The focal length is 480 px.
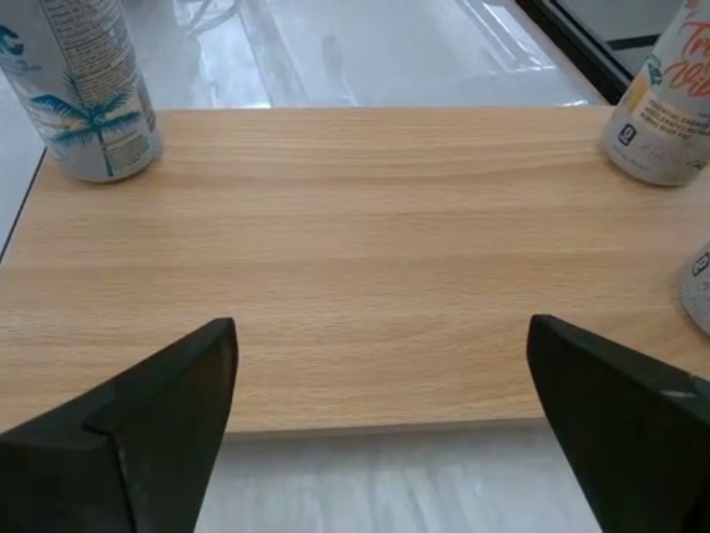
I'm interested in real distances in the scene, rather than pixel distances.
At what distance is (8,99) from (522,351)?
1.332 ft

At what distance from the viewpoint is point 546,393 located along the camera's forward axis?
0.100 meters

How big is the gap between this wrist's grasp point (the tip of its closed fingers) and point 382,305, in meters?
0.120

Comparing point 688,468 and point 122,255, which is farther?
point 122,255

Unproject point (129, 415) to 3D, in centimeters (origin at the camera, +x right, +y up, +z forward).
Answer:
(-3.0, -2.0, 6.2)

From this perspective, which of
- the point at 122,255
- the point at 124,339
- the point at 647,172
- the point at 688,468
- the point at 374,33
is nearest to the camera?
the point at 688,468

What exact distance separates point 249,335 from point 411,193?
12.0cm

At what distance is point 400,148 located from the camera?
285 millimetres

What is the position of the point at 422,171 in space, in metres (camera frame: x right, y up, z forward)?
(0.039, 0.055, 0.277)

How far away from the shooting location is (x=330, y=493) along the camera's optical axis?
0.222m

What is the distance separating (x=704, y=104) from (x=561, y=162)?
0.076 meters

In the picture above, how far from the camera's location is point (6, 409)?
0.188 meters

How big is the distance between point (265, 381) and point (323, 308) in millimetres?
43

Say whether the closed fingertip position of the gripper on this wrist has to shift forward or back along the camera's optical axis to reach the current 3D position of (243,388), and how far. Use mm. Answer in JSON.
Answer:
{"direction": "forward", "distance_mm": 93}

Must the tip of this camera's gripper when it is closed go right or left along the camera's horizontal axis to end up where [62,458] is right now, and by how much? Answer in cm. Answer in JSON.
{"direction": "left", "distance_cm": 3.7}

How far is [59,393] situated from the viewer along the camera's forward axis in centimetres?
19.4

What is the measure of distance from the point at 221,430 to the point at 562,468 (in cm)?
20.3

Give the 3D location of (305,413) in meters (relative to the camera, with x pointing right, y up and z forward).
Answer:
(-0.021, -0.062, 0.199)

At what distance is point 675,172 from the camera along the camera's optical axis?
264mm

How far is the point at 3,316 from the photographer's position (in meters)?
0.209

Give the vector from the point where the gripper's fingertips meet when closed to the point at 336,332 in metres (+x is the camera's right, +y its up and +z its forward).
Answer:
(-0.015, -0.012, 0.111)

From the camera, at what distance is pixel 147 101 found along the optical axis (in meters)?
0.238

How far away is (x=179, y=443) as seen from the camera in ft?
0.245

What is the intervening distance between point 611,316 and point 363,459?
0.458ft

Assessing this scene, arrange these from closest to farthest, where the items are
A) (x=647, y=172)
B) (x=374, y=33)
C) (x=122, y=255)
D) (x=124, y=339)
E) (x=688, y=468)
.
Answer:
(x=688, y=468)
(x=124, y=339)
(x=122, y=255)
(x=647, y=172)
(x=374, y=33)

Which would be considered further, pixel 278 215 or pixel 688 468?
pixel 278 215
